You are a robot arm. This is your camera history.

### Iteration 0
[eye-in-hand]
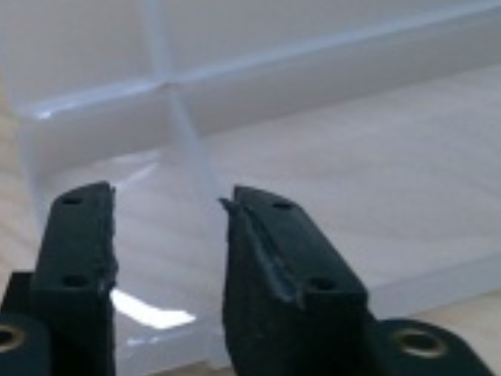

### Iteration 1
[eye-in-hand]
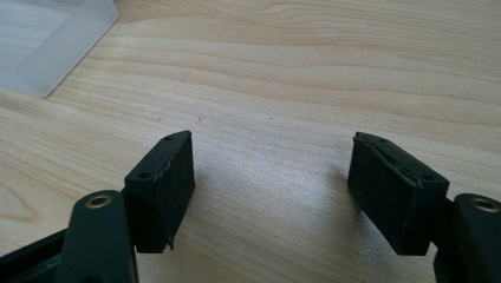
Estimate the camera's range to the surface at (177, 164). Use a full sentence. Measured from the camera, the surface at (177, 164) is 3.1 inches away.
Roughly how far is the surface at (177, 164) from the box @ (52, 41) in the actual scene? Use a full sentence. Measured point to point, the surface at (177, 164) and the box @ (52, 41) are 4.0 inches apart.
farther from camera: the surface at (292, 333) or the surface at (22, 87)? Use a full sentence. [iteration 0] From the camera's viewpoint, the farther of the surface at (292, 333) and the surface at (22, 87) is the surface at (22, 87).
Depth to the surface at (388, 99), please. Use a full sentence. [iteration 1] The distance from the camera to the surface at (388, 99) is 5.0 inches.
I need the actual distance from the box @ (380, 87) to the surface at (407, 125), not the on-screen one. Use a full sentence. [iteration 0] Measured point to point, the box @ (380, 87) and the surface at (407, 125) are 0.6 inches apart.
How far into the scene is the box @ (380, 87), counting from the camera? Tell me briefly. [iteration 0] Measured from the camera, the box @ (380, 87) is 7.8 inches away.
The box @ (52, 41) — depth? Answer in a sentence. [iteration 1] The distance from the camera to the box @ (52, 41) comes out to 4.8 inches.
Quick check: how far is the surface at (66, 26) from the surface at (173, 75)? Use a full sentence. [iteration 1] The surface at (66, 26) and the surface at (173, 75) sit about 2.2 inches from each other.
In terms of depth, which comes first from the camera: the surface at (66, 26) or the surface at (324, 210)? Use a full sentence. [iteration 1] Measured from the camera, the closer of the surface at (66, 26) and the surface at (324, 210) is the surface at (324, 210).
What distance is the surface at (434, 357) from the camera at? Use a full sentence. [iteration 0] The range from the camera to the surface at (434, 357) is 2.9 inches.
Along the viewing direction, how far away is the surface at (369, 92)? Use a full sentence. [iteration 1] The distance from the camera to the surface at (369, 92) is 5.1 inches.
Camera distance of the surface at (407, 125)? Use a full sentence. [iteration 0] The z-distance from the camera to the surface at (407, 125) is 7.6 inches.
